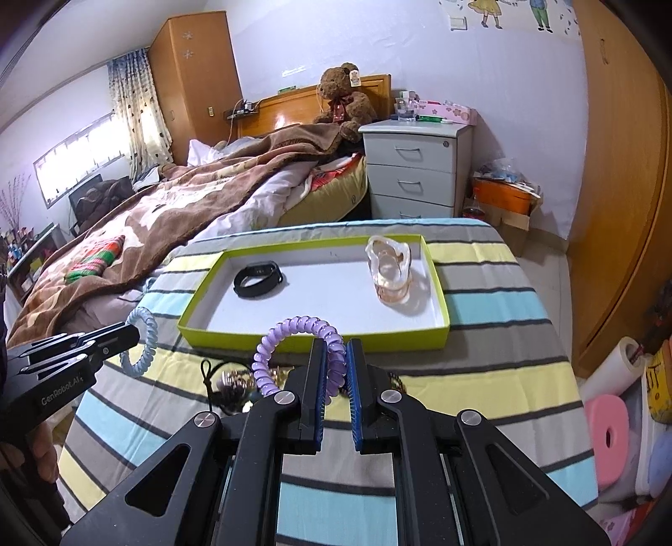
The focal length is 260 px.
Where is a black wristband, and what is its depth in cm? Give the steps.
Position in the image: (267, 270)
Edges: (234, 291), (279, 268)
Size in the image = √((279 − 234)² + (291 − 268)²) = 51 px
Actual size ≈ 6.3 cm
Distance from the camera = focal length × actual size ÷ size in the image = 260 × 6.3 ÷ 51 = 32.1 cm
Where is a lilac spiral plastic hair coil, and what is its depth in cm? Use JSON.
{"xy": [299, 325], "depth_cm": 13.4}
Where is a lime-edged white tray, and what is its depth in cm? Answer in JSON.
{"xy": [327, 283], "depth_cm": 30.7}
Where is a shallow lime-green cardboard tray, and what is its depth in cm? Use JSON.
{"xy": [430, 338], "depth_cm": 20.6}
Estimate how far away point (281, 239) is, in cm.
40.9
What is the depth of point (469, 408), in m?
0.168
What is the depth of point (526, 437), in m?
0.132
